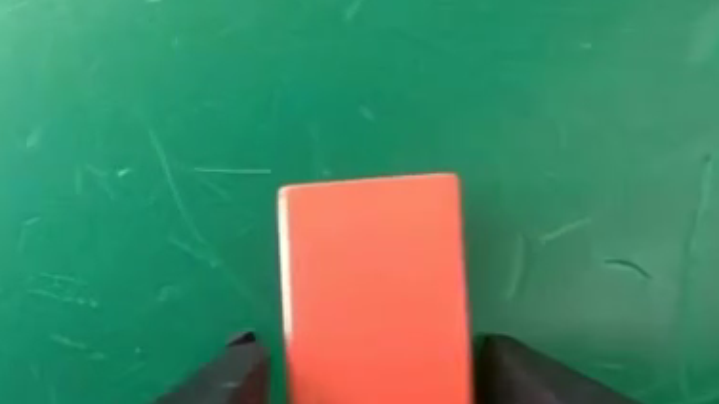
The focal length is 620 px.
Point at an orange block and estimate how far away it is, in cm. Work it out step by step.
Location: (369, 231)
Edges: (288, 376), (470, 365)
Span in the image = sqrt((470 - 288)^2 + (376 - 365)^2) = 182 px
True span: about 2.9 cm
Distance from the camera = focal length * true span / span in the image = 620 * 2.9 / 182 = 9.9 cm
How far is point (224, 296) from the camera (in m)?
0.12
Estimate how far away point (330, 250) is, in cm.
9.9
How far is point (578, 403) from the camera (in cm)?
7.8
